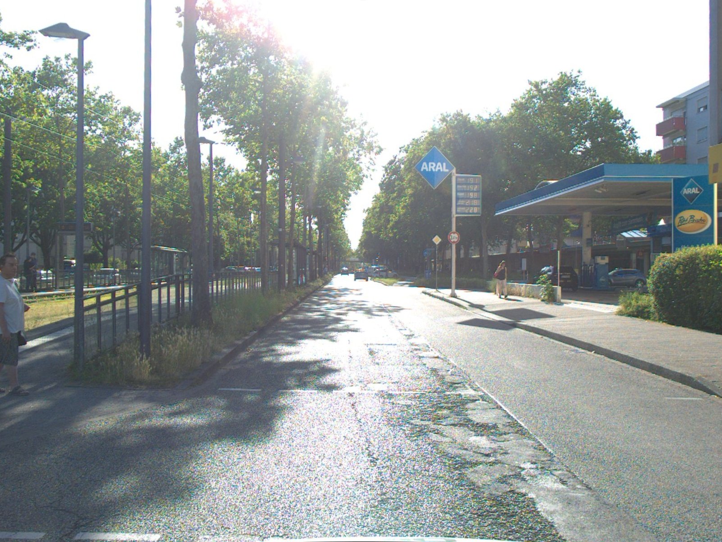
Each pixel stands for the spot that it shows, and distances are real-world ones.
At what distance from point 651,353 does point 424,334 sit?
5.90 metres

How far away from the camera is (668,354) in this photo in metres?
12.3

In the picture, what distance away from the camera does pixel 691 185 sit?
72.8ft

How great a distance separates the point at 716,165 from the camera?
1518cm

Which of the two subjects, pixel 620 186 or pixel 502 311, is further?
pixel 620 186

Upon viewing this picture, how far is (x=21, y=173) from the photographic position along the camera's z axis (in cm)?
5661

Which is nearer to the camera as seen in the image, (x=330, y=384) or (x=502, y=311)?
(x=330, y=384)

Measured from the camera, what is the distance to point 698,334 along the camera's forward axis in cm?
1533

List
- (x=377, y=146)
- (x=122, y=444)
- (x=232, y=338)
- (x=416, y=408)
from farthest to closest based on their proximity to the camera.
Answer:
(x=377, y=146) > (x=232, y=338) > (x=416, y=408) > (x=122, y=444)

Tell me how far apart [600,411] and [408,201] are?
70.4m

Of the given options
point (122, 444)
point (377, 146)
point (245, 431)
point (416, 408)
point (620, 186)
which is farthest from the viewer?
point (377, 146)

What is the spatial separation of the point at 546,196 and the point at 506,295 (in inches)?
235

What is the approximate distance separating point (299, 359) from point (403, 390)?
3.27 meters

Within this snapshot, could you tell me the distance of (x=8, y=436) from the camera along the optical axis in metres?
6.55

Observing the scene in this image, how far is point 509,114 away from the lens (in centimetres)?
6713

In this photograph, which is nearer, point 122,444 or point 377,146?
point 122,444

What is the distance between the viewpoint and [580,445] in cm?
641

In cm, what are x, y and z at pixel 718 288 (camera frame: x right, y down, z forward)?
(789, 37, 1608)

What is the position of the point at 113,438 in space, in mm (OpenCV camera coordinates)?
(-2173, 1394, 6386)

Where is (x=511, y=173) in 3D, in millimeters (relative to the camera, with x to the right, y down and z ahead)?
(12208, -7562, 59087)

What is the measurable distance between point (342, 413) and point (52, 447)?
291cm

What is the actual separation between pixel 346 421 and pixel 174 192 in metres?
57.4

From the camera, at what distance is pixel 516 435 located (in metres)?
6.77
